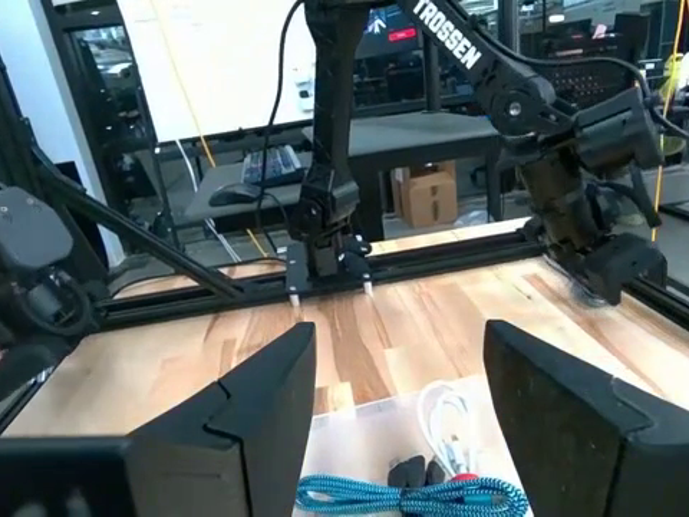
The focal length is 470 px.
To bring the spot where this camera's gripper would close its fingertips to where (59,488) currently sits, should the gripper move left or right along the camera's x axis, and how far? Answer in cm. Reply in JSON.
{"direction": "left", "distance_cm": 3.6}

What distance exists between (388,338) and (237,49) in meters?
3.04

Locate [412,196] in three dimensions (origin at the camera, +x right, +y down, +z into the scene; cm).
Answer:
(51.0, -46.4, 343.2)

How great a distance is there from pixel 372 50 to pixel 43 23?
115.15 inches

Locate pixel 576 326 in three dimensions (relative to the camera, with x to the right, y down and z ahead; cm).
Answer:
(26.9, 7.9, 52.6)

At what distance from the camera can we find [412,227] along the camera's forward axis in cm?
351.2

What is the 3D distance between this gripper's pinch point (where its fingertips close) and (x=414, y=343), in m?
0.45

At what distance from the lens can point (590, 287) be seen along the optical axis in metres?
0.52

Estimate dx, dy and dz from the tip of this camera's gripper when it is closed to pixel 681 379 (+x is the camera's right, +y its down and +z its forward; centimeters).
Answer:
(30.1, 9.5, 31.1)

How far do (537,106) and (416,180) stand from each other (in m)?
2.98

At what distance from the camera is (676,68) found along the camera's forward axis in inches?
100.49

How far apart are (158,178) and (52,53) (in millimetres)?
1010

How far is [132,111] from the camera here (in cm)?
338.4

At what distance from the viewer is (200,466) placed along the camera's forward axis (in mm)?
47

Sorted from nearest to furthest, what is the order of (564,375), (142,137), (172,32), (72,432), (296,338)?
(564,375) → (296,338) → (72,432) → (172,32) → (142,137)

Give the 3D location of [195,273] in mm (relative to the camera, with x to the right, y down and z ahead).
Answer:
(-220, 22, 695)

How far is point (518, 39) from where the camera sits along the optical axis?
349.8 cm

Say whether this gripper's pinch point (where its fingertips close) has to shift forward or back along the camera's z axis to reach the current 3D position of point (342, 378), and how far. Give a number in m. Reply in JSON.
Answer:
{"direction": "forward", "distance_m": 0.391}

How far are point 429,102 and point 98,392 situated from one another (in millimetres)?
1360

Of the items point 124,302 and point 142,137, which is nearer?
point 124,302

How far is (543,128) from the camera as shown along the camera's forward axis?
0.47m

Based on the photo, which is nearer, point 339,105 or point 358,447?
point 358,447

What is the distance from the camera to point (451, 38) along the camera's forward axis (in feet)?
1.61

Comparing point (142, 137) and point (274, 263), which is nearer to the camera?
point (274, 263)

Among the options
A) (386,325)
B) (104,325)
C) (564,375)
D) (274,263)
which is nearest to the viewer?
(564,375)

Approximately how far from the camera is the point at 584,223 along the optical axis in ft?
1.64

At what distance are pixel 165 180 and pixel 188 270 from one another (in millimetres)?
2976
